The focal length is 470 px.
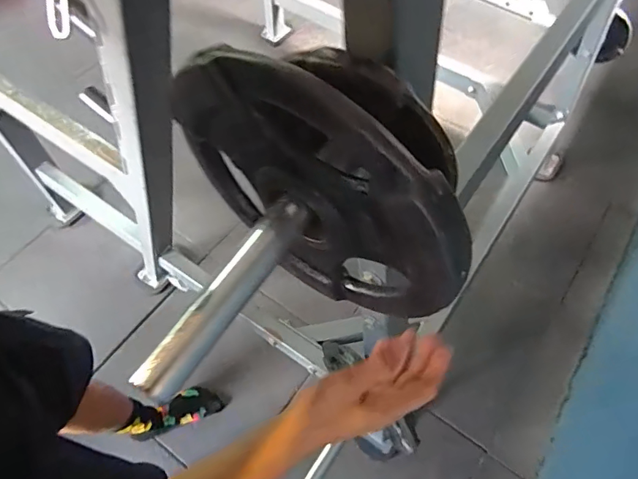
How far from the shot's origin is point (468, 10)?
215.3cm

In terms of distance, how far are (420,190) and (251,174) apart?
5.87 inches

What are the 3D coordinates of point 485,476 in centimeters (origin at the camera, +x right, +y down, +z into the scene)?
(41.8, 59.6, 119.1)

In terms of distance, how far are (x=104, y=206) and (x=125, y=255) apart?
0.16 metres

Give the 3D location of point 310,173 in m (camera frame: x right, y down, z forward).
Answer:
(-0.005, -0.041, 0.293)

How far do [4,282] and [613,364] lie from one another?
1.75 metres

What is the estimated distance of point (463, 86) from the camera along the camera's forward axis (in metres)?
1.62

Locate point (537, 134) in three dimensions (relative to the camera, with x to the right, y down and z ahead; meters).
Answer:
(0.698, -0.335, 1.509)

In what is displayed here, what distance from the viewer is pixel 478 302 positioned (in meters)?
1.40

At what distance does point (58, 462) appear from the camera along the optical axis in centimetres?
57.9

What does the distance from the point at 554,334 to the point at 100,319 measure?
1.31 m

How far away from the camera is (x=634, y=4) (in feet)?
7.45

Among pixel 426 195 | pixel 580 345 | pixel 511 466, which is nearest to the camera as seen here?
pixel 426 195

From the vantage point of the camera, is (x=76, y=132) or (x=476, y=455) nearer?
(x=76, y=132)

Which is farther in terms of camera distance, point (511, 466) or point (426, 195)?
point (511, 466)

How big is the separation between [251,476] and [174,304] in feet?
3.59

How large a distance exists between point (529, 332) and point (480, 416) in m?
0.28

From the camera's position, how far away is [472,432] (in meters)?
1.26

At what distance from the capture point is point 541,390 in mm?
1301

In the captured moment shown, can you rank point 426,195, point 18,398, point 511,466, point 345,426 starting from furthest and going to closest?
1. point 511,466
2. point 18,398
3. point 345,426
4. point 426,195

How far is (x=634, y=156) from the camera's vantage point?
1.60 metres

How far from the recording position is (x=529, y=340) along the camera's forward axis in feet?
4.41

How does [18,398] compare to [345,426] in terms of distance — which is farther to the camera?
[18,398]
